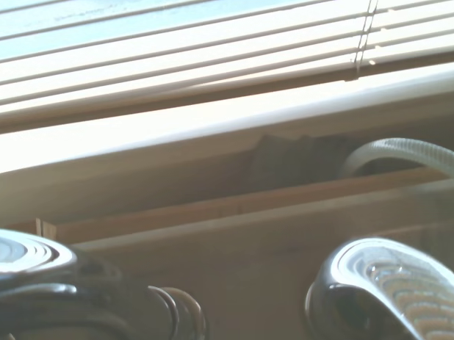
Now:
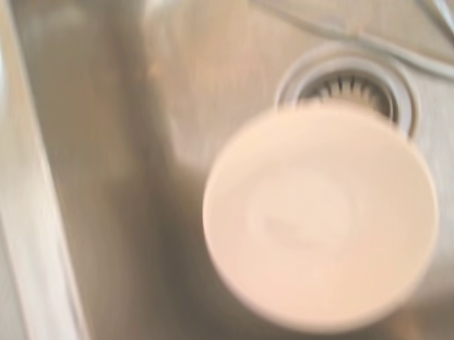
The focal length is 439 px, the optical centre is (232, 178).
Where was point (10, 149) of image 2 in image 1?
out of view
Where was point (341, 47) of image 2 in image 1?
out of view
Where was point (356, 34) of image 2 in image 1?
out of view
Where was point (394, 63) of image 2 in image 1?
out of view
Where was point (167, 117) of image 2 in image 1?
out of view
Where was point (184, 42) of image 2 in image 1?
out of view
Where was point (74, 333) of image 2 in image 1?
out of view
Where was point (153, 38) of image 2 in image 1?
out of view
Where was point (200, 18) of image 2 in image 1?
out of view
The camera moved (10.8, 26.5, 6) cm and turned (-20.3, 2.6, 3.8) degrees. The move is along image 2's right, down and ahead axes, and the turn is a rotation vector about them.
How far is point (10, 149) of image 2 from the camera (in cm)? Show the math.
Same point in image 1: out of view, so can't triangulate
Depth by eye ~ 20.2 cm
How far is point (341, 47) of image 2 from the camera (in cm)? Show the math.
Same point in image 1: out of view, so can't triangulate
Depth by eye ~ 37.9 cm
